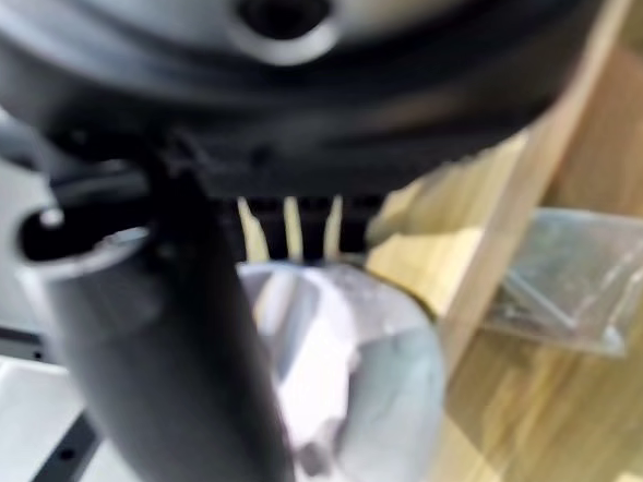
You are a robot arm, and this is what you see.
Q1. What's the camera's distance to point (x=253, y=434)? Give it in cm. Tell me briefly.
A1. The distance between the lens and point (x=253, y=434) is 7.4cm.

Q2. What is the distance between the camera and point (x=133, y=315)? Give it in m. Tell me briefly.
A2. In camera coordinates, point (x=133, y=315) has a depth of 0.052m.

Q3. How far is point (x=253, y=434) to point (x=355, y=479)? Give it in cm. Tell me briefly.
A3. Measured point to point, point (x=253, y=434) and point (x=355, y=479) are 4.8cm apart.

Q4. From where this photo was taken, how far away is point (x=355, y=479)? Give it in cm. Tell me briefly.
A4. Point (x=355, y=479) appears at a camera distance of 9.9cm.

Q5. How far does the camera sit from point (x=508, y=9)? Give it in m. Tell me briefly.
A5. Along the camera's viewing axis, point (x=508, y=9) is 0.039m out.

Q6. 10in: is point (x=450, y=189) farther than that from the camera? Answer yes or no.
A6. No

